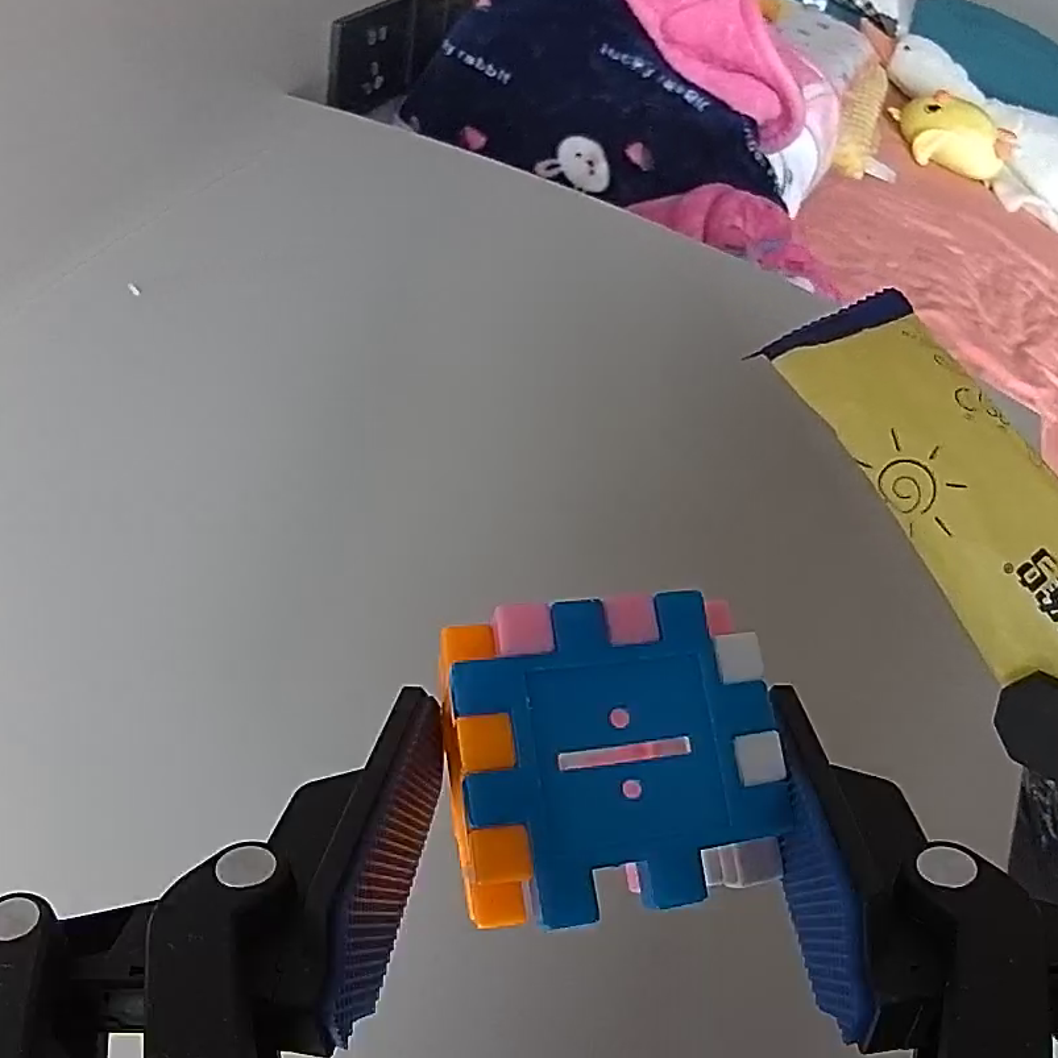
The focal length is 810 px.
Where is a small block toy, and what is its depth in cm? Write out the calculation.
Position in the image: (608, 734)
Endpoints: (602, 601), (627, 874)
Span in the image = √((627 - 602)² + (874 - 601)²) = 274 px
Actual span ≈ 3.2 cm
Depth = focal length · actual span / span in the image = 810 · 3.2 / 274 = 9.5 cm
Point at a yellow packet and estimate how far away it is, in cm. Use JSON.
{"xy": [1025, 567], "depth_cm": 12.6}
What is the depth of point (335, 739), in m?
0.224
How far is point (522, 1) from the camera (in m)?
0.475
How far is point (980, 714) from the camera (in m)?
0.280
